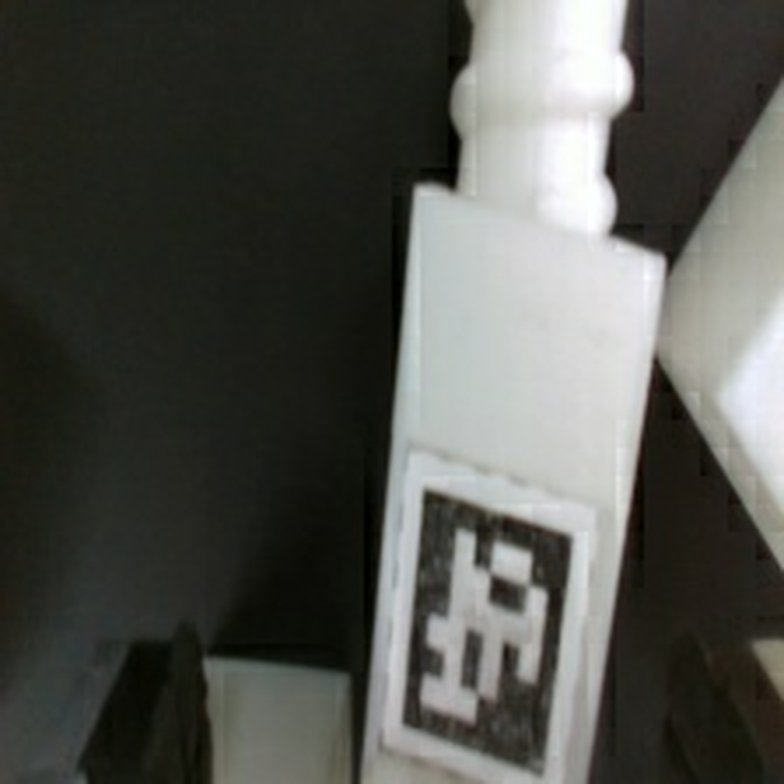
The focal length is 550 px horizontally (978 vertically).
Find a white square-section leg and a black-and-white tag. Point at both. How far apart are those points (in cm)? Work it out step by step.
White square-section leg: at (509, 421), depth ≈ 7.0 cm
Black-and-white tag: at (484, 614), depth ≈ 7.4 cm
Offset in the image plane ≈ 1.5 cm
Depth offset = 7.4 − 7.0 = 0.4 cm
Straight-line distance = √(offset in the image plane² + depth offset²) = √(1.5² + 0.4²) = 1.6 cm
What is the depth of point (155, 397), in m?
0.108
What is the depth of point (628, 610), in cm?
10.1
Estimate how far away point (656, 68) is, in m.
0.090
